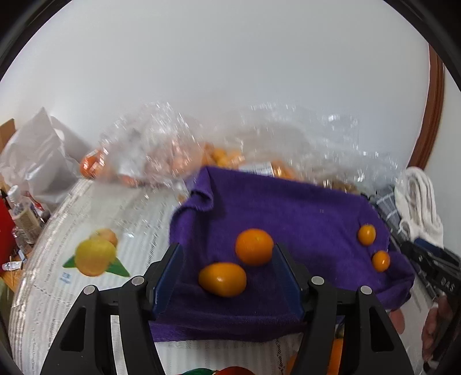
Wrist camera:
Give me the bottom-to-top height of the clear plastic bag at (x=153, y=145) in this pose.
approx. 10cm
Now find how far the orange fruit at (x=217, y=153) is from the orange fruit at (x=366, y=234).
approx. 28cm
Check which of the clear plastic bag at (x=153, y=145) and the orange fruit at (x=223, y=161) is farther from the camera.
the orange fruit
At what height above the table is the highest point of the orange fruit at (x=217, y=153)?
approx. 5cm
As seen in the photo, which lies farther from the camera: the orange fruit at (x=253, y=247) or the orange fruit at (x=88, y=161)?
the orange fruit at (x=88, y=161)
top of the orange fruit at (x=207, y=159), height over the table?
approx. 5cm
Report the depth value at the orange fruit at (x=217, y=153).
approx. 27cm
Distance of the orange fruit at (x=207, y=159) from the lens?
approx. 26cm
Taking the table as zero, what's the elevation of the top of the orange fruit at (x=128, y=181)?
approx. 2cm
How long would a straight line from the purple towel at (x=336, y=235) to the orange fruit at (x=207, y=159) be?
approx. 23cm
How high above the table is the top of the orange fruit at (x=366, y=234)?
approx. 3cm
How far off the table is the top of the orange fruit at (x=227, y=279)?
approx. 3cm
